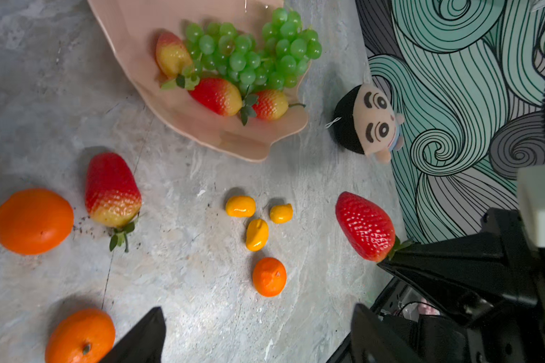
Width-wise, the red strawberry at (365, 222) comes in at 35 mm.
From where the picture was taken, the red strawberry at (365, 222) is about 180 mm away.
